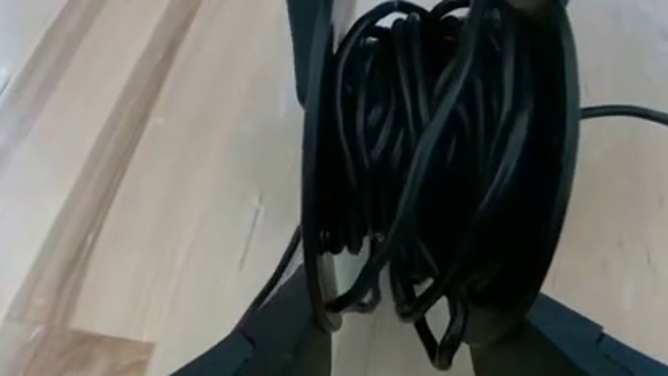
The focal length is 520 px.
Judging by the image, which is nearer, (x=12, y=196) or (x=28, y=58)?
(x=12, y=196)

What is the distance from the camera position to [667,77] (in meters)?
0.153

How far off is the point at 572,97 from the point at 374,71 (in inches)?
1.31

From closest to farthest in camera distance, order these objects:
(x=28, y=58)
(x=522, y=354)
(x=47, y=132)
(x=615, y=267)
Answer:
(x=522, y=354) < (x=615, y=267) < (x=47, y=132) < (x=28, y=58)

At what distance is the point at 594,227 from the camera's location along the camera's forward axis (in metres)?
0.130

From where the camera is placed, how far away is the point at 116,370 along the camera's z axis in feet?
0.404

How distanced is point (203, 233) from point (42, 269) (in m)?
0.045

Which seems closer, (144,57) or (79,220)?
(79,220)

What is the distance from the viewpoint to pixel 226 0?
19.7 cm

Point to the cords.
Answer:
(438,179)

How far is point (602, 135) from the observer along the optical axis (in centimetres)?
14.5

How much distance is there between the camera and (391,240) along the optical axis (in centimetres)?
8.3

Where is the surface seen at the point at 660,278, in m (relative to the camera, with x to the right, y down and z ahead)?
(0.077, 0.021, 0.121)

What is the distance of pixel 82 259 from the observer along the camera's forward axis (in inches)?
5.57

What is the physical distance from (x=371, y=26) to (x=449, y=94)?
0.024 m

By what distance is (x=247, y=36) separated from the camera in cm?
18.5

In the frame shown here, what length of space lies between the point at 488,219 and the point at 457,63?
0.025 metres

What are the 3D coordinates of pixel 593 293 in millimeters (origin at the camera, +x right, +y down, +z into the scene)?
(61, 25, 121)
